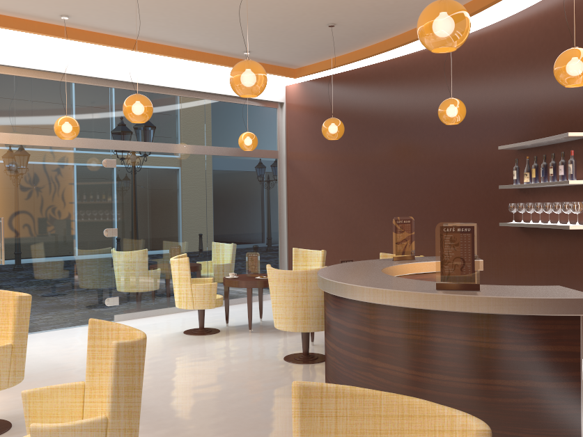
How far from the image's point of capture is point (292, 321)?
20.7ft

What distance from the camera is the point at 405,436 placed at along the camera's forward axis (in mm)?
2029

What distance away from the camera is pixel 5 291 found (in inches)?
194

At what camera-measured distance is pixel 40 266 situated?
8243mm

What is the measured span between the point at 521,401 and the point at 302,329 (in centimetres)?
302

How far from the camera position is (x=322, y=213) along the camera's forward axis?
34.2 ft

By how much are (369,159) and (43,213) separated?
189 inches

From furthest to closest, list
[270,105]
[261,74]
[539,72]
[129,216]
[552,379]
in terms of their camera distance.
[270,105] → [129,216] → [539,72] → [261,74] → [552,379]

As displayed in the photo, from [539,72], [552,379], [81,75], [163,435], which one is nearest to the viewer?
[552,379]

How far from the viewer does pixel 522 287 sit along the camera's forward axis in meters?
3.87

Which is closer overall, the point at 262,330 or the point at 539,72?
the point at 539,72

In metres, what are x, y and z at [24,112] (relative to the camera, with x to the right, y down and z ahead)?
(-3.51, -1.40, 8.10)

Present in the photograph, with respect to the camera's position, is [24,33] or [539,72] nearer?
[539,72]

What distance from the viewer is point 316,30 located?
8.29 meters

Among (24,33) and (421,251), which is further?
(421,251)

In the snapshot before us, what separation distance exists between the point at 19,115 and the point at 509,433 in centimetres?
708

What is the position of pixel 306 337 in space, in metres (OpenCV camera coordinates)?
(0.16, 1.26, 6.57)

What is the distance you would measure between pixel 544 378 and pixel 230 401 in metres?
2.66

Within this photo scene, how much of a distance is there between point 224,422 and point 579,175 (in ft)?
13.4

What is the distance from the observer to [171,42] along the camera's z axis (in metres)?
8.75

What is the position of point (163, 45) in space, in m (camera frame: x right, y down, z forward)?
(-1.85, -2.50, 8.88)

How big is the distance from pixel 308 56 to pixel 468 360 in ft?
23.1

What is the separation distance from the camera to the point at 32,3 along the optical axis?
7008 millimetres
